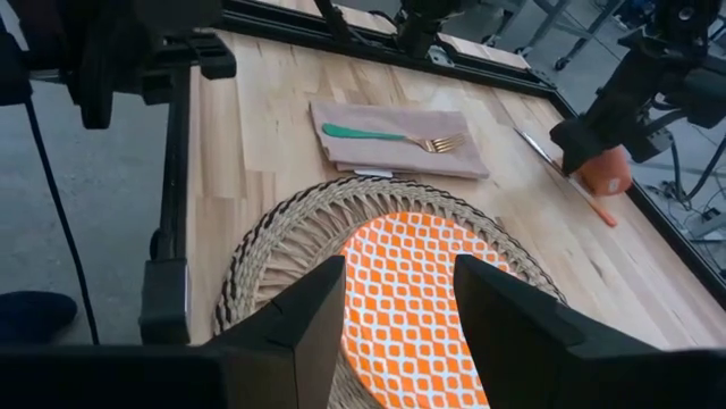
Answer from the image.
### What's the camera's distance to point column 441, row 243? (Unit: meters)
0.390 meters

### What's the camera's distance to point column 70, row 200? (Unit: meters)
1.069 meters

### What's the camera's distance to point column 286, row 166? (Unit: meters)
0.401 meters

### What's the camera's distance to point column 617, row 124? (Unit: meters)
0.502 meters

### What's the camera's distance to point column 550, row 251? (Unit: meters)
0.477 meters

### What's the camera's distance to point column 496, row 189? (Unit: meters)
0.521 meters

